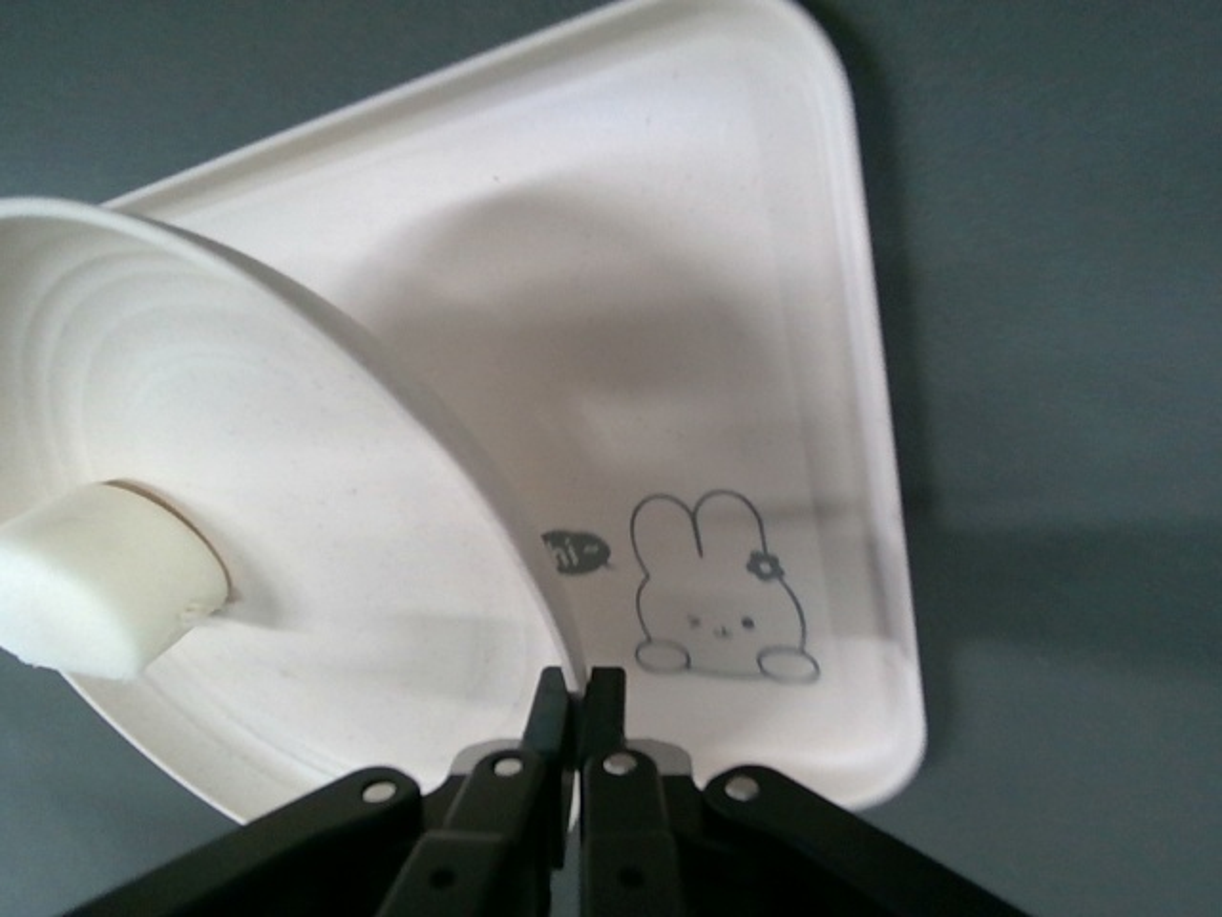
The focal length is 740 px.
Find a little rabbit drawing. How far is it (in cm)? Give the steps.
Location: (722, 593)
Opposite edges: (637, 592), (791, 585)
Span in the image = √((791 - 637)² + (592 - 585)²) = 154 px
True span ≈ 4.8 cm
Depth = focal length · true span / span in the image = 740 · 4.8 / 154 = 23.1 cm
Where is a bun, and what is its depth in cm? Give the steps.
Location: (107, 581)
Opposite edges: (115, 484), (115, 679)
Span in the image = 679 - 484 = 195 px
True span ≈ 4.8 cm
Depth = focal length · true span / span in the image = 740 · 4.8 / 195 = 18.2 cm
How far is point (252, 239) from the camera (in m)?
0.237
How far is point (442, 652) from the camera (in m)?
0.184
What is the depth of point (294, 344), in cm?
15.0
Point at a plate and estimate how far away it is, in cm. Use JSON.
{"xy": [361, 574], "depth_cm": 18.0}
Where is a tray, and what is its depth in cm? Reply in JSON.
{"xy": [766, 381], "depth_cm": 18.9}
